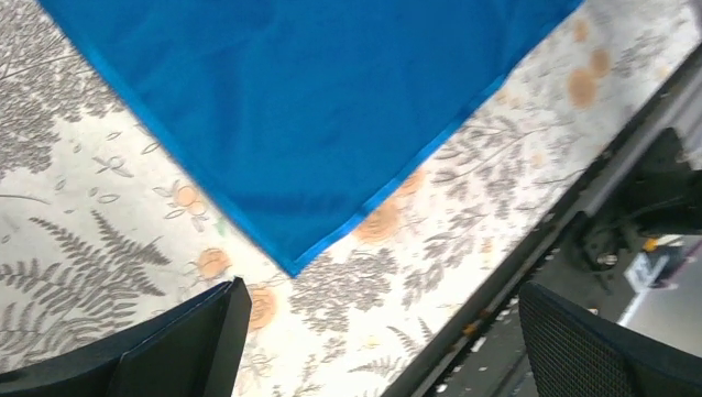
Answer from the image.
- lens-to-pixel (318, 311) distance: 33cm
- camera-to-pixel (441, 274) distance: 37cm
- distance from pixel (53, 57) to pixel (215, 224): 12cm
- measured depth of pixel (215, 224): 30cm
- distance from camera to pixel (215, 193): 30cm
- pixel (53, 57) camera range: 27cm
- foreground pick, pixel (118, 164) vs pixel (677, 91): Pixel (118, 164)
- d(pixel (215, 193), pixel (318, 311)): 11cm
